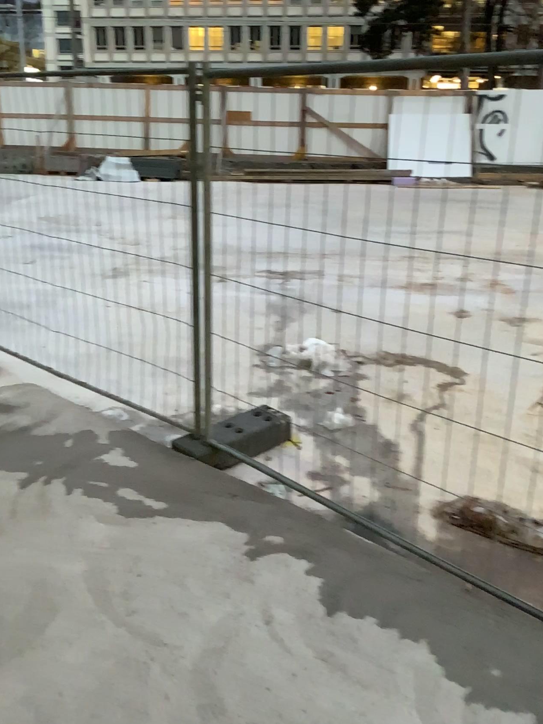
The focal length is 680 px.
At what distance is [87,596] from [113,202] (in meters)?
2.13

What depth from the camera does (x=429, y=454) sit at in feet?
12.4

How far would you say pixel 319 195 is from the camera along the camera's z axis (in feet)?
8.74

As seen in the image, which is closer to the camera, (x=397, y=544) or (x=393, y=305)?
(x=393, y=305)

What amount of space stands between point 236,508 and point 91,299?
1720 millimetres

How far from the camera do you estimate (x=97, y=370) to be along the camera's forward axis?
4.21m

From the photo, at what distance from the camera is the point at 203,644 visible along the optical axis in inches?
85.5

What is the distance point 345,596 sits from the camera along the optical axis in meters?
2.40

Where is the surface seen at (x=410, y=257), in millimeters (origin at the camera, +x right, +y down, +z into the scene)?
(490, -371, 2401)

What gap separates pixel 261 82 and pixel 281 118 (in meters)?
0.20

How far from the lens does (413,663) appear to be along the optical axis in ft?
6.85

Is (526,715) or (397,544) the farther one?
(397,544)

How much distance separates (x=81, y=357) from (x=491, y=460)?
2.50m

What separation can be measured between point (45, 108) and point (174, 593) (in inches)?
111

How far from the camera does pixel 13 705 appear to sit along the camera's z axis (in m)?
1.94

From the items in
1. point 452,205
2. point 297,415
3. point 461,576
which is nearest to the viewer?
point 452,205

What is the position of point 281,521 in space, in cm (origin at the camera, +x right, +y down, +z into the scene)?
(4, 66, 288)

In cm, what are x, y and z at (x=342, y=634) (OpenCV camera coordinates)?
(23, 87, 222)

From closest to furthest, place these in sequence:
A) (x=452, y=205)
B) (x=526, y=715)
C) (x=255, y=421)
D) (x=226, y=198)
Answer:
(x=526, y=715)
(x=452, y=205)
(x=226, y=198)
(x=255, y=421)

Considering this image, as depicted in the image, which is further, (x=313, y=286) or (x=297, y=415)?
(x=297, y=415)

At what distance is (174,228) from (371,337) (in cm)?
130

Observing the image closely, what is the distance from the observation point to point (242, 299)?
10.4 ft

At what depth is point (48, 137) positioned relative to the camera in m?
3.92
